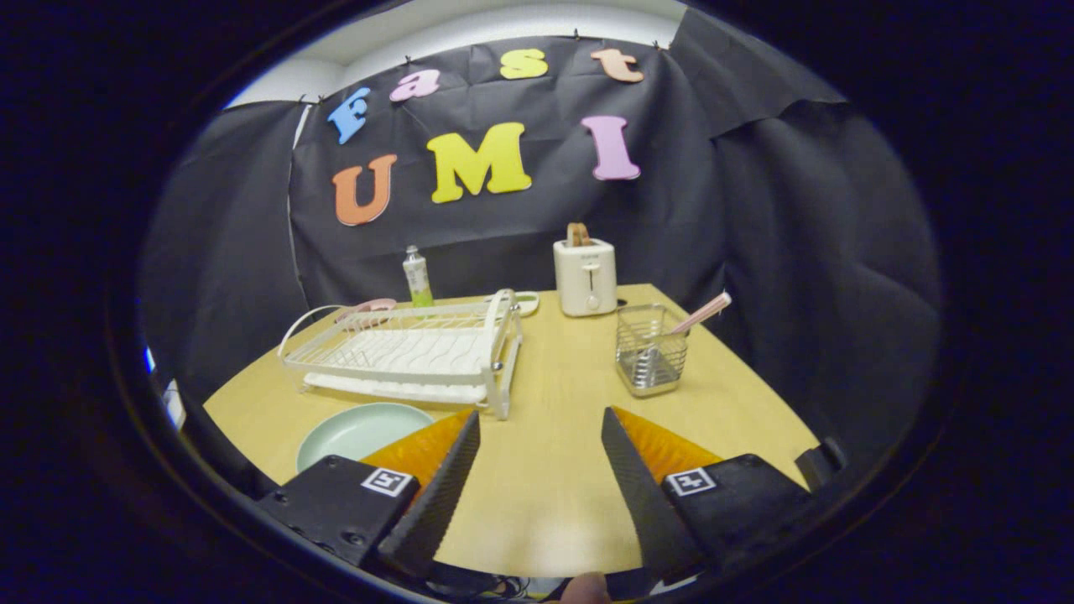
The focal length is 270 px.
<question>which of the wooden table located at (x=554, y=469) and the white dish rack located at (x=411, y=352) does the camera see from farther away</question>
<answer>The white dish rack.</answer>
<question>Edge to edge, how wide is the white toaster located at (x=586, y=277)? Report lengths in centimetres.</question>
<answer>12.6 cm.</answer>
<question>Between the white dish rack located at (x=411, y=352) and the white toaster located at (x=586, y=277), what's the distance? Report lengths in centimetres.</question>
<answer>38.2 cm.</answer>
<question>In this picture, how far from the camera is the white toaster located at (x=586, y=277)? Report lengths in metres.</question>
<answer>0.550 m.</answer>
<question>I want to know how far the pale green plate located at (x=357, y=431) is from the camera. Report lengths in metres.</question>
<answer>0.240 m.</answer>
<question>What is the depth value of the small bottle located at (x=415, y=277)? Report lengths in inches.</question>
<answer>24.4 in.</answer>
